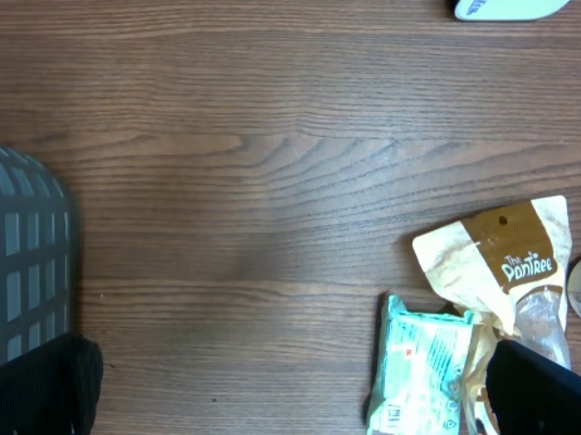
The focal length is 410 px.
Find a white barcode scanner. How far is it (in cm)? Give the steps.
Pixel: (479, 10)
Endpoints: (457, 3), (565, 3)
Size in pixels = 565 − 457 = 108 px
Physical size ≈ 8.5 cm
Distance from the camera = focal length × physical size / size in pixels = 410 × 8.5 / 108 = 32.3 cm
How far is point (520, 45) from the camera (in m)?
0.350
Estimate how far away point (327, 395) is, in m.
0.353
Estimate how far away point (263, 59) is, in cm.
34.4
